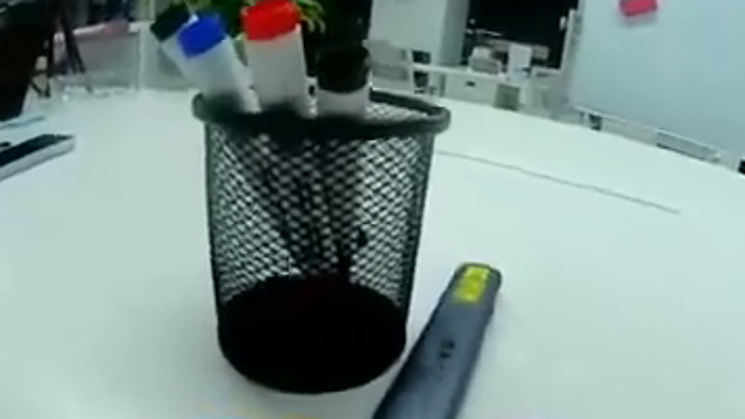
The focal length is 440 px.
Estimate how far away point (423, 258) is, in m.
0.260
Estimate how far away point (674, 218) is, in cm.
40.4
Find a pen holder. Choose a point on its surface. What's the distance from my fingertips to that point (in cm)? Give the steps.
Where the fingertips would meet: pixel (446, 404), depth ≈ 12.8 cm
Pen holder: pixel (317, 202), depth ≈ 12.0 cm
Ahead = object depth - fingertip depth = 12.0 - 12.8 = -0.8 cm
Right of the fingertips ≈ -3.7 cm
Down from the fingertips ≈ -6.2 cm
Total distance = √(ahead² + right² + down²) = √((-0.8)² + (-3.7)² + (-6.2)²) = 7.3 cm
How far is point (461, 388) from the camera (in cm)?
14.3
